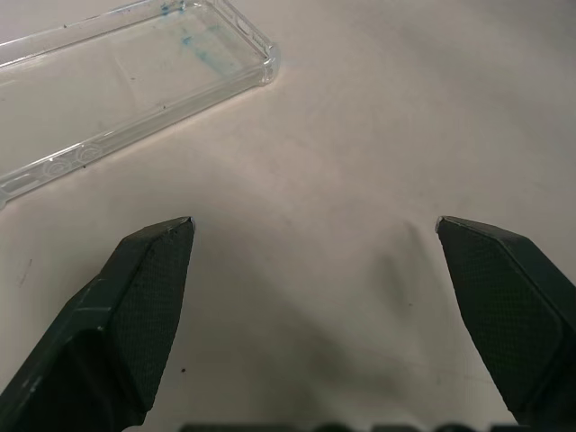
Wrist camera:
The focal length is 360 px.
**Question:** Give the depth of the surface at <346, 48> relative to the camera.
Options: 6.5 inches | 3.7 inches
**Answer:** 6.5 inches

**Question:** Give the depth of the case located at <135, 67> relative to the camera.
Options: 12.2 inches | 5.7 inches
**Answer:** 5.7 inches

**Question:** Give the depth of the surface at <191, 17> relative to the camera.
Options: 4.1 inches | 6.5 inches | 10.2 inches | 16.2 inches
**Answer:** 6.5 inches

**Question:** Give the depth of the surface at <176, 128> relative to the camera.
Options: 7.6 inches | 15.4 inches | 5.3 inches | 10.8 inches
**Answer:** 5.3 inches

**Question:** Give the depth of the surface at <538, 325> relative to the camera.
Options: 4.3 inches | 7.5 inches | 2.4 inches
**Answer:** 2.4 inches

